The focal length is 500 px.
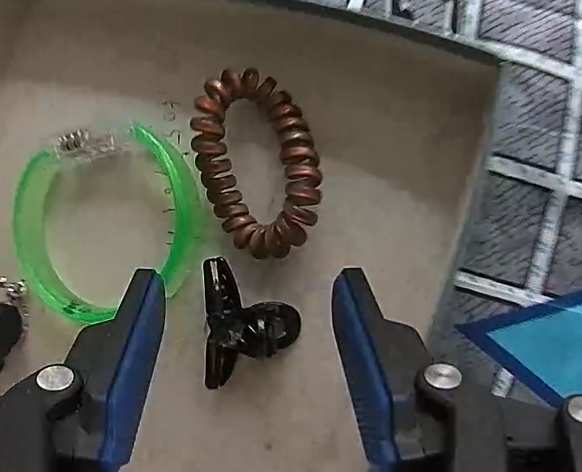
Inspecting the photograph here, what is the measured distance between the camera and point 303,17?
0.143 m

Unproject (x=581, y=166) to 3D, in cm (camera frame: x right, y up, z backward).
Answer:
(10.1, 2.0, -15.0)

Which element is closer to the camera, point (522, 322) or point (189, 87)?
point (522, 322)

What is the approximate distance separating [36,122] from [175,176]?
82 millimetres

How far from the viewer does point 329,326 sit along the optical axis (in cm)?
16.4

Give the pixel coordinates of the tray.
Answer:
(470,173)

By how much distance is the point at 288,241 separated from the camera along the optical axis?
6.11 inches

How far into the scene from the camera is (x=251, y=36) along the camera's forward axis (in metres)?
0.159

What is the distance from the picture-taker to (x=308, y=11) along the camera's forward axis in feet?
0.458

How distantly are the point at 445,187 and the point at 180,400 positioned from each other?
0.390 feet

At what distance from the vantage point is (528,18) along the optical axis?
0.153 metres

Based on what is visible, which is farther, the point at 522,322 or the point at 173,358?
the point at 173,358

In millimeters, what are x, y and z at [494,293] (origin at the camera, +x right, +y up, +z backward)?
(67, -21, -156)

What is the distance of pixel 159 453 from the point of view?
0.176m

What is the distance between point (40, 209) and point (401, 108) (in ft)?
0.471

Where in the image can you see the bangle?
(104,222)

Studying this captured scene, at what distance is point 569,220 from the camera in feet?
0.495

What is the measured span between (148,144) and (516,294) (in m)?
0.134
